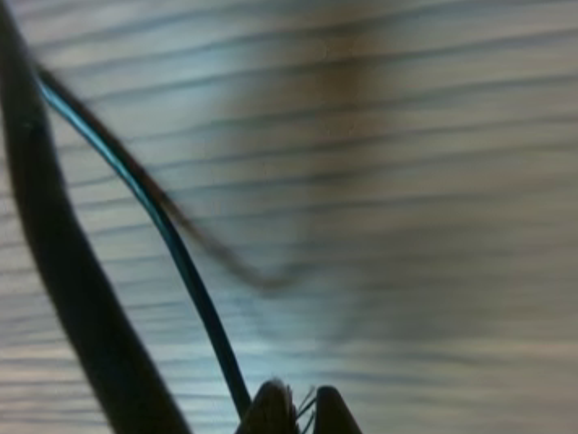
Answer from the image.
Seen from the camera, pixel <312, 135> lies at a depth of 0.15 m.
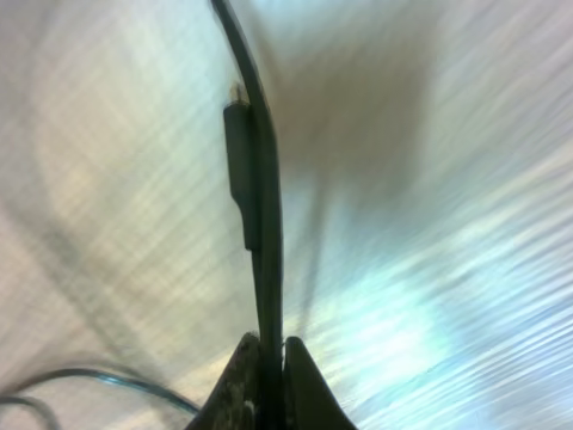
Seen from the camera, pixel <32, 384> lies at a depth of 0.25 m.
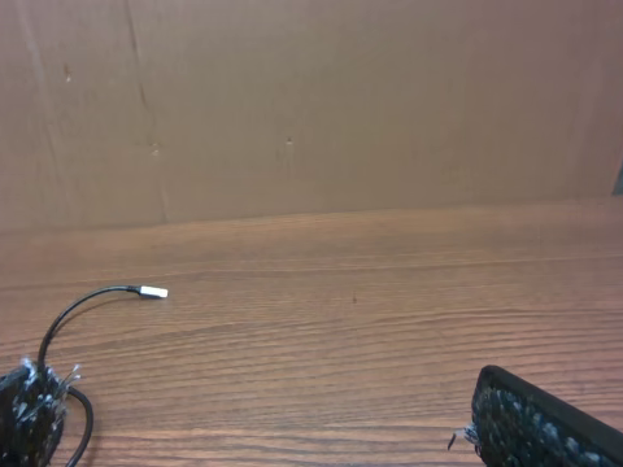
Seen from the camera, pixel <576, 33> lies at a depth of 0.57 m.
